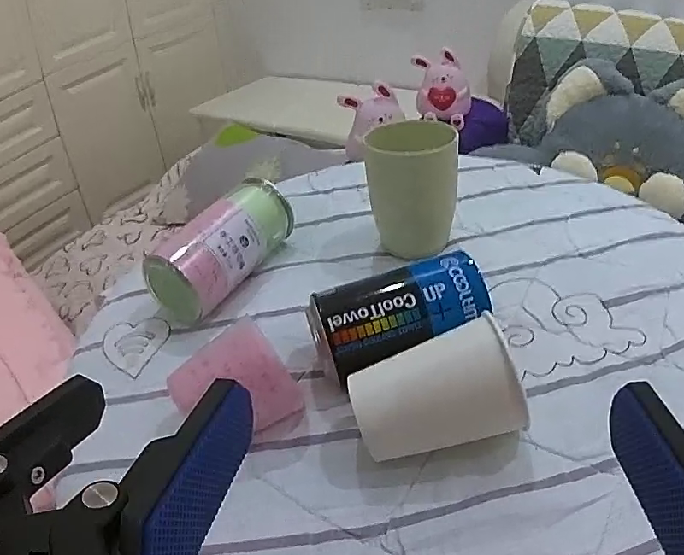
which one closer to camera, the grey bear cushion at (x=644, y=152) or the white paper cup at (x=439, y=393)? -> white paper cup
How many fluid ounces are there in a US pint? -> 16 US fluid ounces
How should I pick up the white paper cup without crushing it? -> Grip it gently around the sides
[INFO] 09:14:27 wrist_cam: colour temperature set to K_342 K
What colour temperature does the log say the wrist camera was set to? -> The log says the colour temperature was set to K_342 K.
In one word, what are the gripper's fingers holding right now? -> Nothing
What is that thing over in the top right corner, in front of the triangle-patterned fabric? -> It is a grey plush animal.
